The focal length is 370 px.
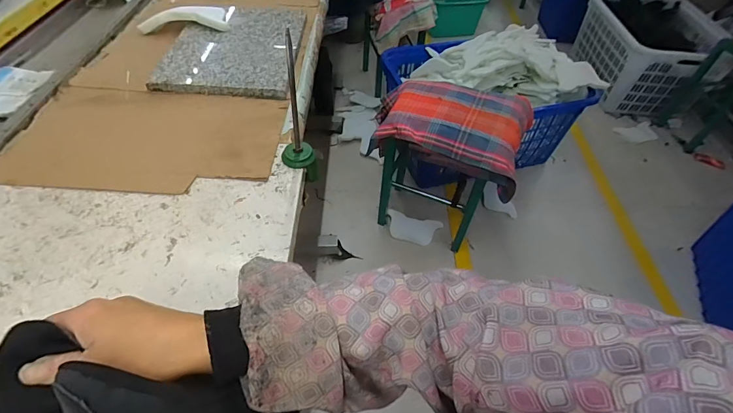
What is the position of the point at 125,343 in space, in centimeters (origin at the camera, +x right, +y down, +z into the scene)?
(-15.2, 8.6, 23.3)

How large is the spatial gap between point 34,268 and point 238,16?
0.746 metres

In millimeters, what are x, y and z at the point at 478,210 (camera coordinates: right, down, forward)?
(472, 15, 1556)

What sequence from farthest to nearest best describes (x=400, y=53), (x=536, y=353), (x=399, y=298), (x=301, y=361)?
1. (x=400, y=53)
2. (x=399, y=298)
3. (x=301, y=361)
4. (x=536, y=353)

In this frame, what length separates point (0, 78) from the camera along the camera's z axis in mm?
773

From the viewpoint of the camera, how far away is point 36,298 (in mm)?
490

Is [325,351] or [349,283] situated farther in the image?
[349,283]

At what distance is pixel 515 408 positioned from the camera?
0.208m

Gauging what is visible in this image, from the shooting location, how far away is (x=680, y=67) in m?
1.653

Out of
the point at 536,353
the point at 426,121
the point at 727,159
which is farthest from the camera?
the point at 727,159

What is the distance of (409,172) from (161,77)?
1.022m

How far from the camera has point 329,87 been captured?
1.724m

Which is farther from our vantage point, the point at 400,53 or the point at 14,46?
the point at 400,53

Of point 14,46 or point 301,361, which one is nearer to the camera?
point 301,361

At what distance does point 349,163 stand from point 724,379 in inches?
60.46

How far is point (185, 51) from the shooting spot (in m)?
0.846

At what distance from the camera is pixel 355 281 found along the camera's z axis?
0.972 ft

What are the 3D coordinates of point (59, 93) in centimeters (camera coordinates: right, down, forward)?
(-62.3, -22.8, 74.8)

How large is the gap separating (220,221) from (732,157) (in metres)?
2.470

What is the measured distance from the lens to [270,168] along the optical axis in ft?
2.185

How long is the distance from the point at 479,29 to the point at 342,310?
8.731ft

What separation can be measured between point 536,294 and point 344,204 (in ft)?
4.182

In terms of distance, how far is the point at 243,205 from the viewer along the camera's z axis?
2.003 feet
